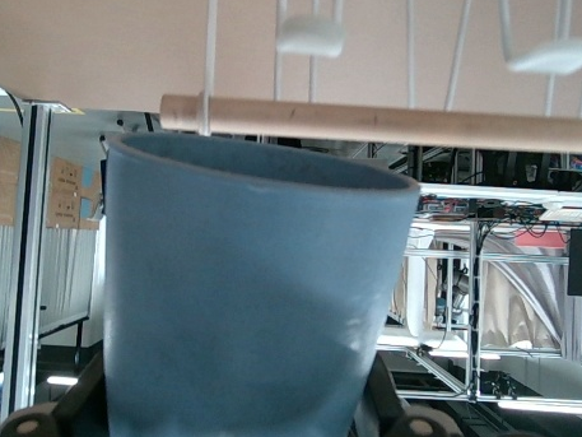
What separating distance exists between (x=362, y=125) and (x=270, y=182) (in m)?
0.108

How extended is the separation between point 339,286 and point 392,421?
4.1 cm

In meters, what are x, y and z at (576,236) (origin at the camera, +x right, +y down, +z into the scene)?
(1.300, 0.080, 2.302)

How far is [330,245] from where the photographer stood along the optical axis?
97 millimetres

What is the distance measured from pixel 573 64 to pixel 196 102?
12.7 cm

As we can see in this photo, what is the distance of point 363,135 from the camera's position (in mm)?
193

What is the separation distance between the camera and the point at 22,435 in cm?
10.5

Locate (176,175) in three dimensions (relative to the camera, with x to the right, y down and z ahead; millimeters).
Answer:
(-21, -8, 90)

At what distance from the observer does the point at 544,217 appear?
2.361 meters

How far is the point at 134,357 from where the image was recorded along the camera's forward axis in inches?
4.27

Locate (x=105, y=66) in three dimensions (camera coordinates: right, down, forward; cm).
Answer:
(-24.8, -20.2, 64.0)

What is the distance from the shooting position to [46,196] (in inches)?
33.21

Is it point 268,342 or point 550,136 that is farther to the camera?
point 550,136

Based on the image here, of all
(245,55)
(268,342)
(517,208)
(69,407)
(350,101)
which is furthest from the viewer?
(517,208)

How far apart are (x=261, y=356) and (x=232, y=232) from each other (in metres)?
0.028

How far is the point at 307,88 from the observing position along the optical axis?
70.0cm

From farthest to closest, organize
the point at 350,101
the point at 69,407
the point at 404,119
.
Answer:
the point at 350,101 → the point at 404,119 → the point at 69,407

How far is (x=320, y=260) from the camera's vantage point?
3.81 inches

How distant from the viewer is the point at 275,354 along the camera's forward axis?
0.335 ft

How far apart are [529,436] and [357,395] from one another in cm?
3.8

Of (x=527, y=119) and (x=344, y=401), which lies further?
(x=527, y=119)

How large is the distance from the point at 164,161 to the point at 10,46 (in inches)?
24.30

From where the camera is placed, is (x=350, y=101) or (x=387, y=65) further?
(x=350, y=101)
